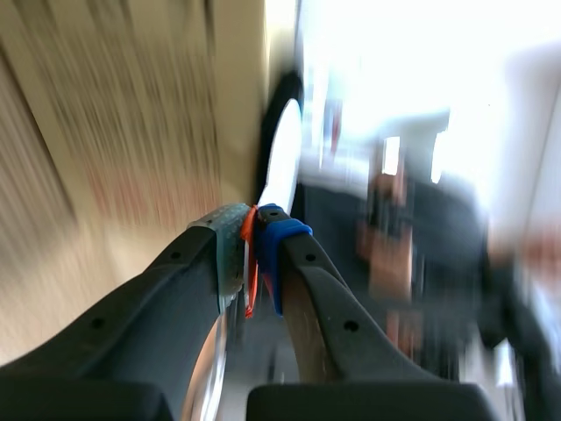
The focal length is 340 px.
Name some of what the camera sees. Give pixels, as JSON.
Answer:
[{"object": "disc", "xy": [278, 162]}]

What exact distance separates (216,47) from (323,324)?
99 mm

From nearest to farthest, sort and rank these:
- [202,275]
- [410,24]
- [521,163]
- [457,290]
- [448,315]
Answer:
[202,275], [448,315], [457,290], [410,24], [521,163]

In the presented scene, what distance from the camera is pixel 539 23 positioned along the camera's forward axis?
6.060 ft

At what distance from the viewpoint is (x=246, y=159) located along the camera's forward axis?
14.6 centimetres

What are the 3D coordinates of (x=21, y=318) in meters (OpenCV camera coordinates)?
(-0.133, 0.055, 0.170)

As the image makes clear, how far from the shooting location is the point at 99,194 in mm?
176

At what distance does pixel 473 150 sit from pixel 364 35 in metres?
1.164

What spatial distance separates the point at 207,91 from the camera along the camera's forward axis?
5.09 inches

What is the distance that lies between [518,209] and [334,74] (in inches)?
67.38

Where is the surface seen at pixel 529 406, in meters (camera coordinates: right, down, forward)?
(0.497, 0.403, 0.689)

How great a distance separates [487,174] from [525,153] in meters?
0.302

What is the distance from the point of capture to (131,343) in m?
0.061

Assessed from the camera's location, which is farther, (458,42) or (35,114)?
(458,42)

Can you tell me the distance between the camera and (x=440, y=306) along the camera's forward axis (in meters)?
0.829

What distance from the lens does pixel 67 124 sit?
0.150 meters

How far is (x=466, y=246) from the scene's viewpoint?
978 mm

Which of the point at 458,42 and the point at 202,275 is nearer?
the point at 202,275
